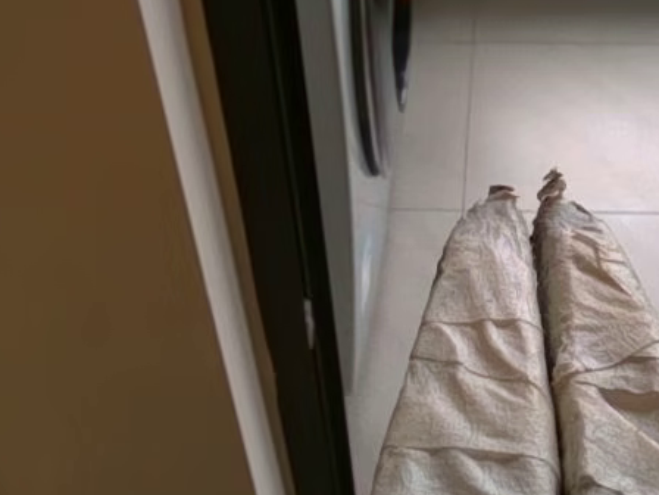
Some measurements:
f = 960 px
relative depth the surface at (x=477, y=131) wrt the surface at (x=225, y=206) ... 142.8cm
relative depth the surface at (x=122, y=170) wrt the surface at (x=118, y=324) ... -11.9cm
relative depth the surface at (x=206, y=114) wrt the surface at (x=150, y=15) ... 13.4cm
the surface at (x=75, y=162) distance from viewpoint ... 70.7cm
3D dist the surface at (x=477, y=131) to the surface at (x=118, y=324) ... 155.6cm
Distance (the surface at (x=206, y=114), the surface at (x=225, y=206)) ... 9.1cm
